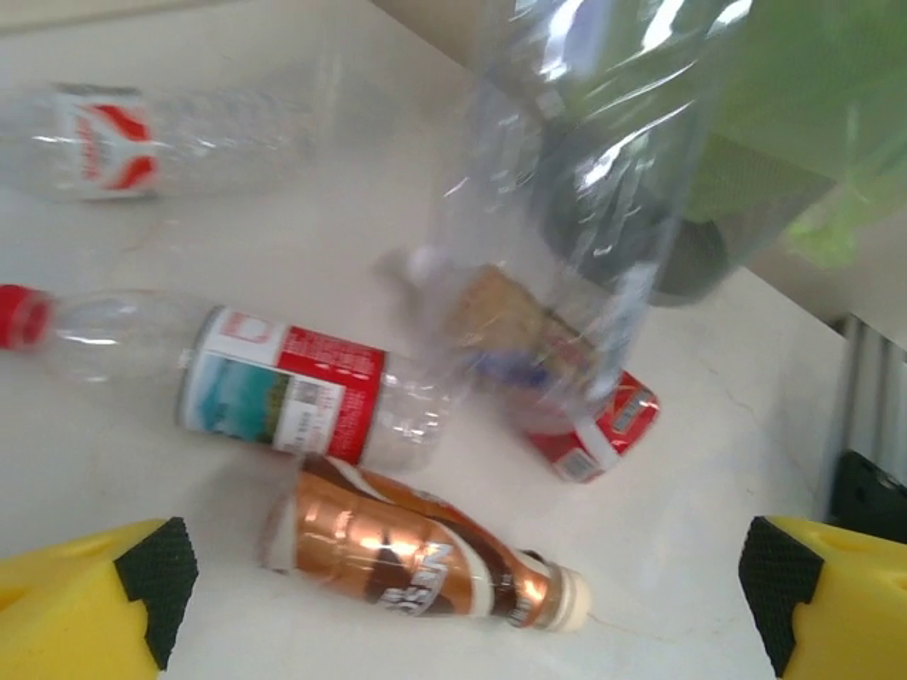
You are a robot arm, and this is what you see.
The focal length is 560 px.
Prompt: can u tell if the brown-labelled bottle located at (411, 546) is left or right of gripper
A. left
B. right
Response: A

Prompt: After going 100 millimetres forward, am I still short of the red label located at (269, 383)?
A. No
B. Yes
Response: B

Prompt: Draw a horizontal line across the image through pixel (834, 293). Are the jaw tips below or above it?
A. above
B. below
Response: B

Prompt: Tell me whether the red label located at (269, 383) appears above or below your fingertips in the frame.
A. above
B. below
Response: A

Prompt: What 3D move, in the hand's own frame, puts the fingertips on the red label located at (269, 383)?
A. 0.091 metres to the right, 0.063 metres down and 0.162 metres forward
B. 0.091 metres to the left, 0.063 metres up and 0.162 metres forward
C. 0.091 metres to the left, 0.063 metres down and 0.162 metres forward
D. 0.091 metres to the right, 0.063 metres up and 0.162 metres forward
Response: C

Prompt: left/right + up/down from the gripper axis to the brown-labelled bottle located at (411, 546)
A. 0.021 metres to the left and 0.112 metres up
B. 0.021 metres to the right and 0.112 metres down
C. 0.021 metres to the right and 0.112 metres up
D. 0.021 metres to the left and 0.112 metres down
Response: D

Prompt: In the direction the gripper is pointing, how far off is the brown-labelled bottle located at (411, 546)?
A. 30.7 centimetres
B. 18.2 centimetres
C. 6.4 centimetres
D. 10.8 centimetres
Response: D

